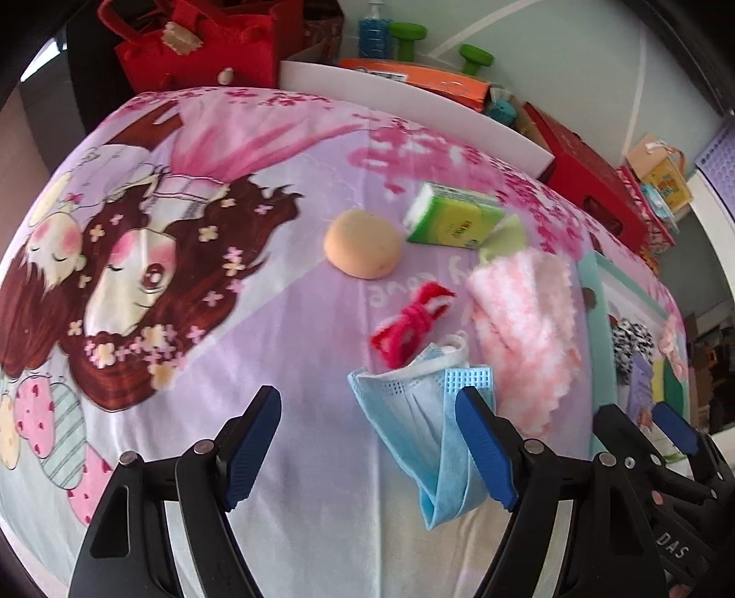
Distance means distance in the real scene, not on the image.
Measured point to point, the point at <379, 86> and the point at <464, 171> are 167 mm apart.
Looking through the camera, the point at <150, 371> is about 124 mm away.
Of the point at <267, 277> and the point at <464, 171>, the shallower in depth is the point at <267, 277>.
